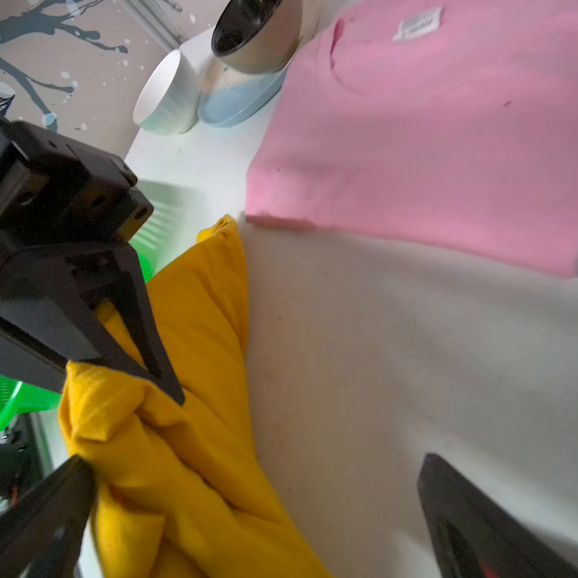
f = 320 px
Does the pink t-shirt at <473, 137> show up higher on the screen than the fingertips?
yes
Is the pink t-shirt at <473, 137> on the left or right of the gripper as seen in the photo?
right
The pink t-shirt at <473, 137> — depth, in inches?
7.8
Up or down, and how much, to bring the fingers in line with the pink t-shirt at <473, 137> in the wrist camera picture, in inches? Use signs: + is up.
3.0
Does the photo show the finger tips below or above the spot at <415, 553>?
above
